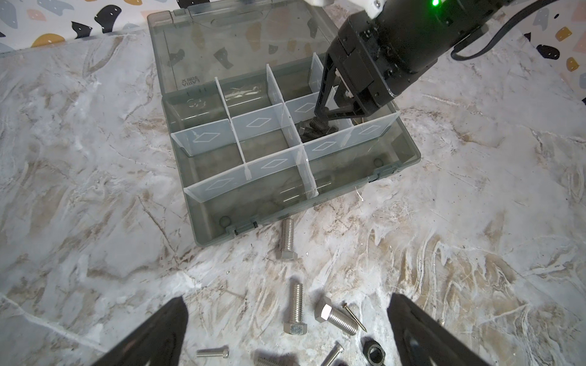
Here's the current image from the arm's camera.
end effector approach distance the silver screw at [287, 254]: 5.1 inches
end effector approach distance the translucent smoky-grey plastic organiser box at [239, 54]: 14.4 inches
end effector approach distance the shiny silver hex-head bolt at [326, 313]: 3.6 inches
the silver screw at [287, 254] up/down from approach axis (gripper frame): down 3.4 inches
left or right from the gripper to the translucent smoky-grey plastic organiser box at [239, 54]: left
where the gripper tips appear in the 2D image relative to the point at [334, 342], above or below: above
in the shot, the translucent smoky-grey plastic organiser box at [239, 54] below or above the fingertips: above
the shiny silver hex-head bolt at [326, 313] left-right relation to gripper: right
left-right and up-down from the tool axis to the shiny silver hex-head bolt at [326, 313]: right 1.7 inches; down 5.2 inches
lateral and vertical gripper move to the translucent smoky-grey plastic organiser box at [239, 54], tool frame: left 3.3 inches; up 5.1 inches
